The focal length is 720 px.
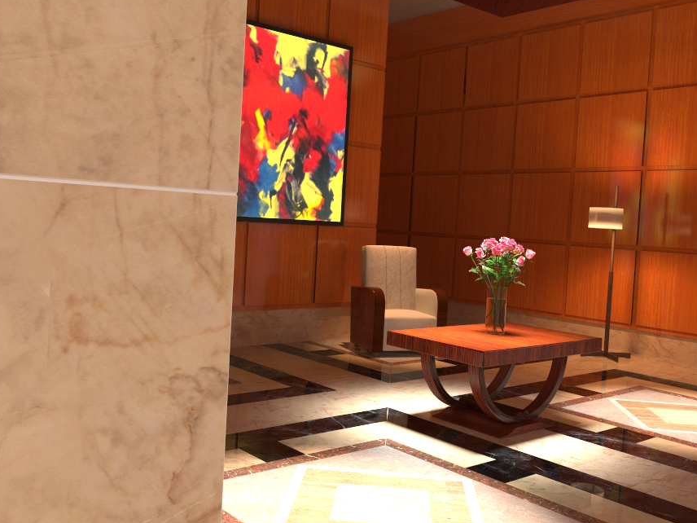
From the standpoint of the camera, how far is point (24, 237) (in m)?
0.68

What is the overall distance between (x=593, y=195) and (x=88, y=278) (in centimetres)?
761

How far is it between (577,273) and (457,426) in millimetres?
4099

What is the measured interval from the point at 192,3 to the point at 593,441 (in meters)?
3.95

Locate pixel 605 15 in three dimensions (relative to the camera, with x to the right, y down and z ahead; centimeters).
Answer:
(271, -259, 765)

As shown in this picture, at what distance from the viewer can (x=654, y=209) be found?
7.24 metres

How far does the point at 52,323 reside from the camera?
0.70 m

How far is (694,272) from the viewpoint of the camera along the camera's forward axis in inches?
273

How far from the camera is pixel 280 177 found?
257 inches

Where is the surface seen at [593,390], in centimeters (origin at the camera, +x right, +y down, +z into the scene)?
(185, 97, 553)

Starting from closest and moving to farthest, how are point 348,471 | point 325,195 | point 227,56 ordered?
point 227,56 < point 348,471 < point 325,195

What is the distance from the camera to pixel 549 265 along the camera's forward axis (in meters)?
8.14

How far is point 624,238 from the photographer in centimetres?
748

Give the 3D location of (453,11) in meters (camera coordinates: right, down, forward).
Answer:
(1.34, -3.21, 9.25)

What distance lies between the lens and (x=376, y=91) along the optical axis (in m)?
7.29

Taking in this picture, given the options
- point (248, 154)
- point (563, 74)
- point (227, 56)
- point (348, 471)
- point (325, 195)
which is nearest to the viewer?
point (227, 56)

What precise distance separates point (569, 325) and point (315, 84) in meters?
3.83

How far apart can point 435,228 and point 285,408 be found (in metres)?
5.35

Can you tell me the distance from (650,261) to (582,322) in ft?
3.34

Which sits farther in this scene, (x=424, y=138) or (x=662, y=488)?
(x=424, y=138)

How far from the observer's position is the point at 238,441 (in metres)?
3.76

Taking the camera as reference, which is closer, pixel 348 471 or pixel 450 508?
pixel 450 508

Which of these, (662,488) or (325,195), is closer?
(662,488)
